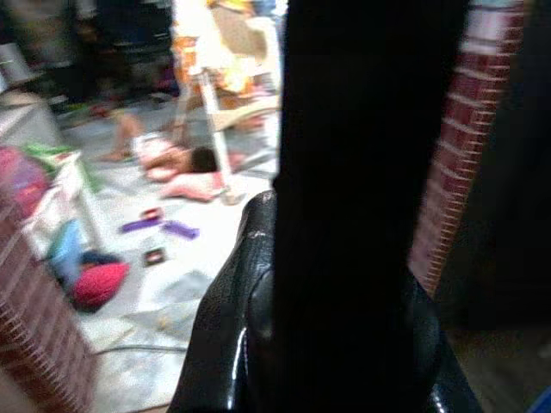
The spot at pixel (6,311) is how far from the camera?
23.5 inches
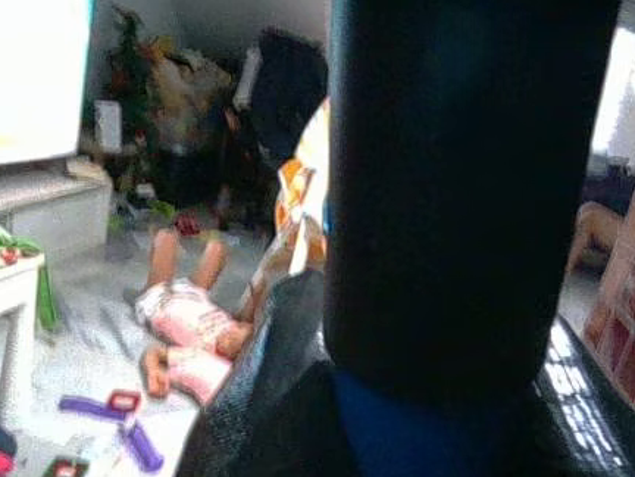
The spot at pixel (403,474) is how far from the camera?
2.3 inches
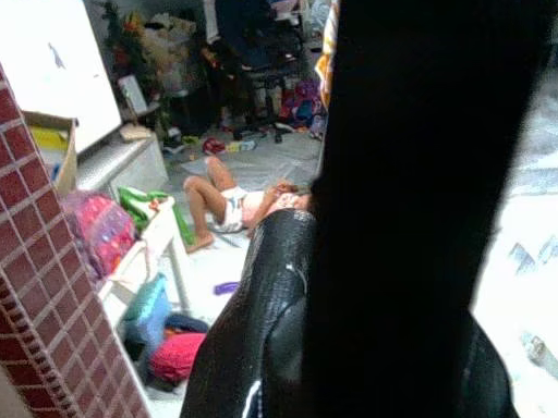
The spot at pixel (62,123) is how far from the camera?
43.6 inches
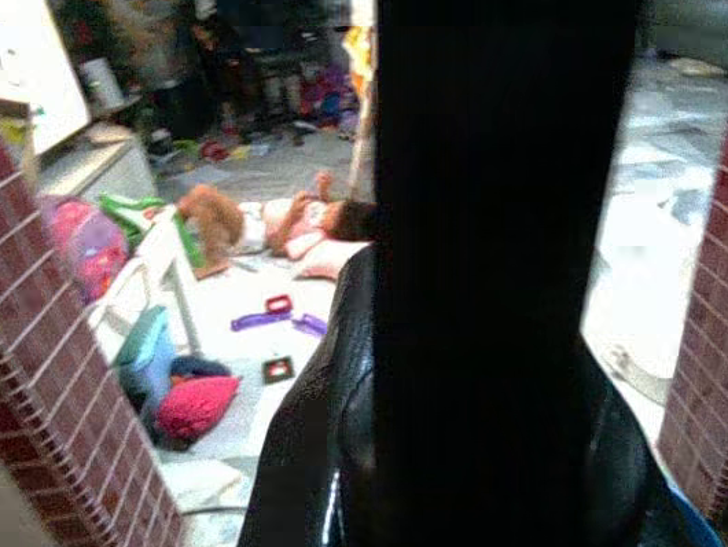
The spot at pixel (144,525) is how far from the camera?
33.4 inches
